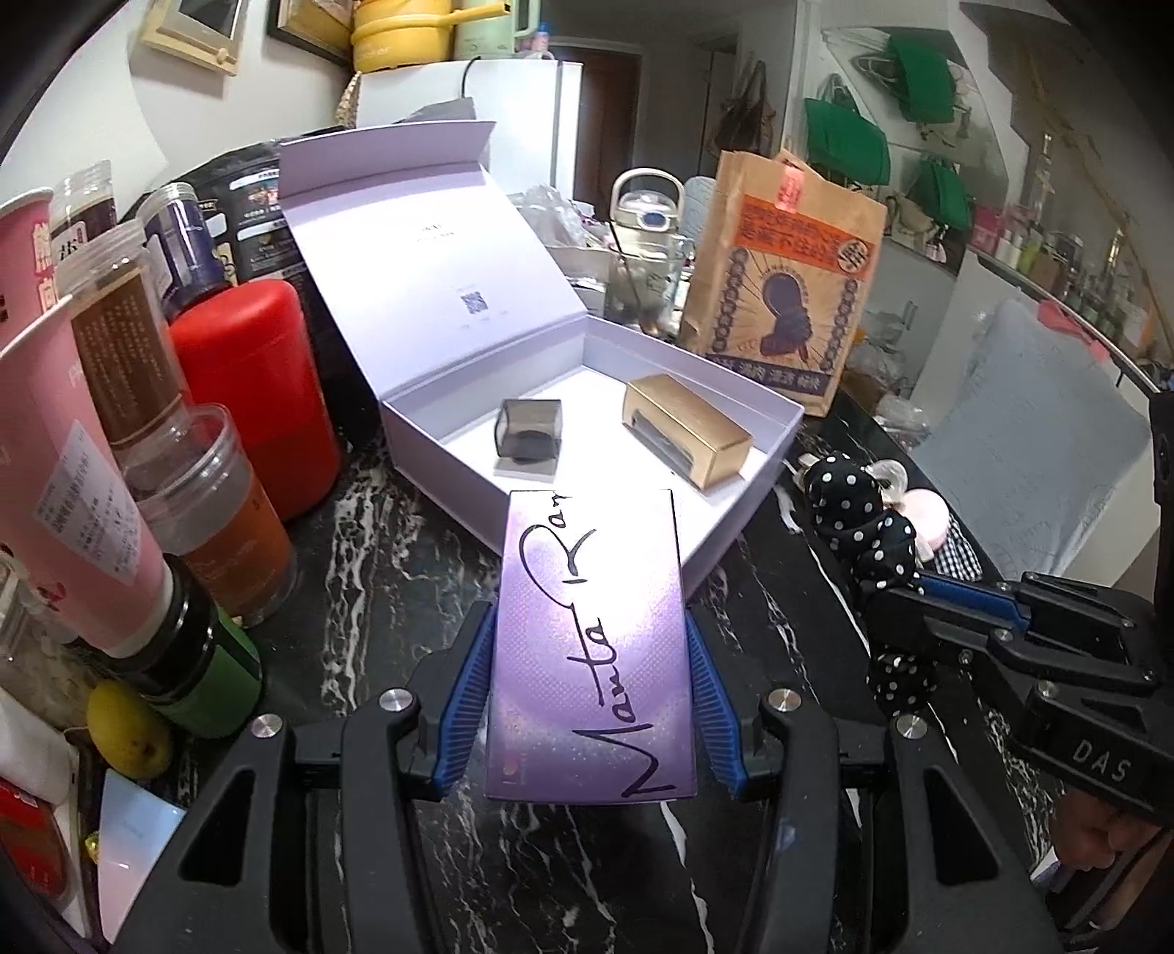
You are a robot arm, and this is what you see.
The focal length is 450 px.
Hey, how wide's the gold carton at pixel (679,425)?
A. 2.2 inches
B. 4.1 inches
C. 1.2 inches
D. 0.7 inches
A
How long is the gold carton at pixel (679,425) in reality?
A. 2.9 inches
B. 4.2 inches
B
